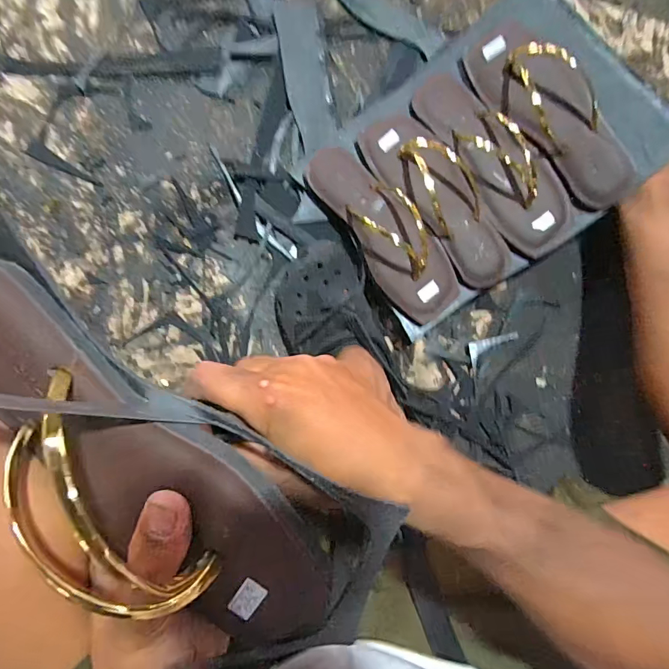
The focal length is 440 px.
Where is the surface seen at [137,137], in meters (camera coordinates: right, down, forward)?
(-0.232, -0.232, 0.517)

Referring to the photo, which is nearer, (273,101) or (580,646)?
(580,646)

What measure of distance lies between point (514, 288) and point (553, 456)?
0.227 meters

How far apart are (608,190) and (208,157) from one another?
1.491 ft

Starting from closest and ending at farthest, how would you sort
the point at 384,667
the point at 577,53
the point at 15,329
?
the point at 15,329 → the point at 384,667 → the point at 577,53

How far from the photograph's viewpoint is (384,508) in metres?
0.224

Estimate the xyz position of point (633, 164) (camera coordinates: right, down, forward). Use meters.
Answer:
(0.322, -0.183, 0.466)

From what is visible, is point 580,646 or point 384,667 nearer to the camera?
point 580,646

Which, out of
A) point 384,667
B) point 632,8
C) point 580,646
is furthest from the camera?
point 632,8

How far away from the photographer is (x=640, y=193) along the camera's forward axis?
0.473 m

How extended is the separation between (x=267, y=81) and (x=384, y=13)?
169 millimetres

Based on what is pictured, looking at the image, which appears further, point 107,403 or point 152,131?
point 152,131

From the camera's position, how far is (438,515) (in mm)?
231

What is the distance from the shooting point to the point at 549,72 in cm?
47.9

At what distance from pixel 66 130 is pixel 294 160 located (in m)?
0.266

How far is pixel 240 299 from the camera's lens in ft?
1.761

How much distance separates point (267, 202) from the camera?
0.529 metres

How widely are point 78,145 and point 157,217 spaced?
122 millimetres

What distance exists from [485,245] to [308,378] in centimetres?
35.3

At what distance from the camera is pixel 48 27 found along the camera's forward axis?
0.505 m

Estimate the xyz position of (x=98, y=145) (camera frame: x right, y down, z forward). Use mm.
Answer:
(-277, -222, 515)

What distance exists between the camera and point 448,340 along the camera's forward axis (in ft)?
1.852

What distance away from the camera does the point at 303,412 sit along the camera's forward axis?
227 millimetres
